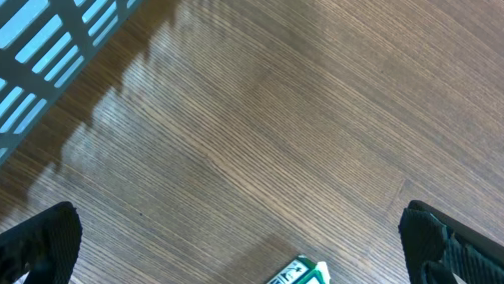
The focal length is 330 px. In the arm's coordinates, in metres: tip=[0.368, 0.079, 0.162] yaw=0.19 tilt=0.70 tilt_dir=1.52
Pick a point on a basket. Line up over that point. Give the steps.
Basket: pixel (13, 35)
Going straight down, the gripper lands at: (197, 192)
Offset right in the image ≈ -0.085 m
Offset up in the image ≈ 0.065 m
Image right, in the arm's axes = (cos(yaw), sin(yaw)) = (cos(0.19), sin(0.19)) = (0.982, 0.189)
Image up, in the arm's axes = (-sin(yaw), cos(yaw)) = (-0.189, 0.982)
Move = offset right × image right + offset up × image up = -0.085 × (0.982, 0.189) + 0.065 × (-0.189, 0.982) = (-0.096, 0.048) m
Target = tip + move = (0.368, 0.079) + (-0.096, 0.048) = (0.272, 0.127) m
Length of the move = √((-0.096)² + 0.048²) = 0.107 m
Lined up before the move (within 0.02 m)? 0.107 ≥ 0.02, so no
